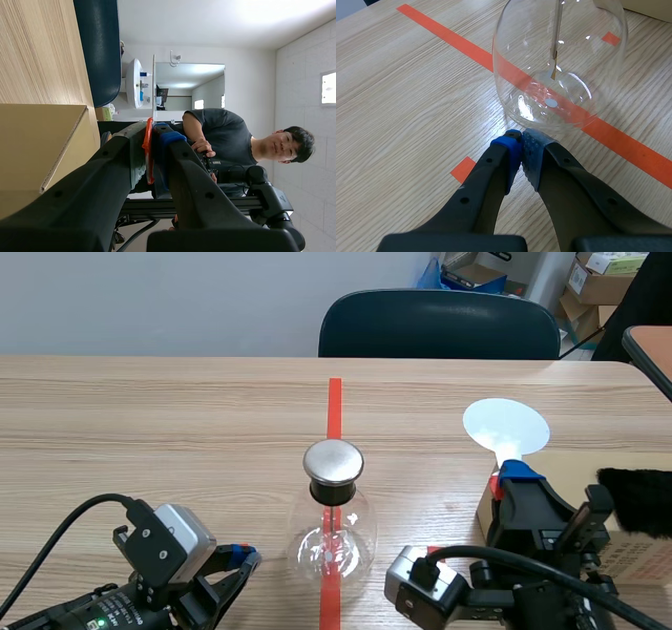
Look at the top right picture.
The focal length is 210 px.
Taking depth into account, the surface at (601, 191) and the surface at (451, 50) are 10 inches apart.
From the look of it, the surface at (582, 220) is 3 inches from the camera.
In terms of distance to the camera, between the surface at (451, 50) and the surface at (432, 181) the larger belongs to the surface at (451, 50).
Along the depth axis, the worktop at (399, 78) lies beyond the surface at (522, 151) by 4 inches.
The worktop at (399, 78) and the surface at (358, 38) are 5 inches apart.
